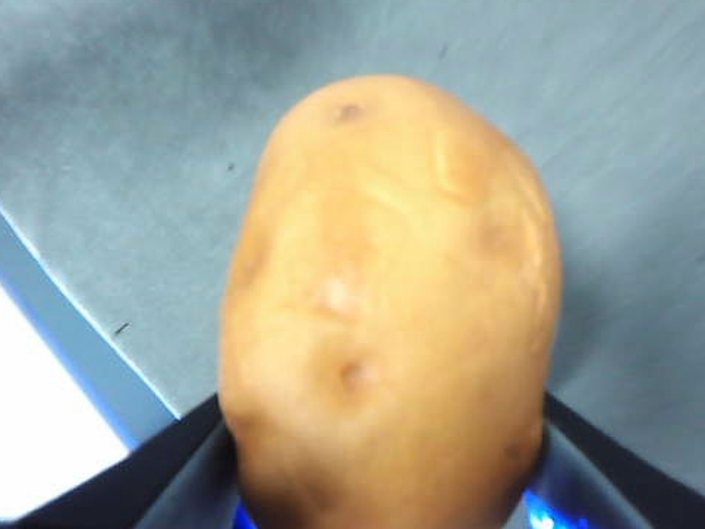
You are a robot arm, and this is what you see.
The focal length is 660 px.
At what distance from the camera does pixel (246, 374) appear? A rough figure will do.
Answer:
About 10 centimetres
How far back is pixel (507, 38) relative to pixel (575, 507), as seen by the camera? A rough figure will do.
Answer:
About 30 centimetres
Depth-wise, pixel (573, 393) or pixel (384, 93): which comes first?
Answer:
Pixel (384, 93)
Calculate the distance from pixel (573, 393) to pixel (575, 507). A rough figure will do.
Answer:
About 24 centimetres
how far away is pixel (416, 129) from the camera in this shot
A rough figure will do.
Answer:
About 10 centimetres
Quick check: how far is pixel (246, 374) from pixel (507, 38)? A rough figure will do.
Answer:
About 35 centimetres
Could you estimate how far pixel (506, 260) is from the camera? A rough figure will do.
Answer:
About 9 centimetres
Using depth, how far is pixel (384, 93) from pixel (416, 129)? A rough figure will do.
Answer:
About 1 centimetre
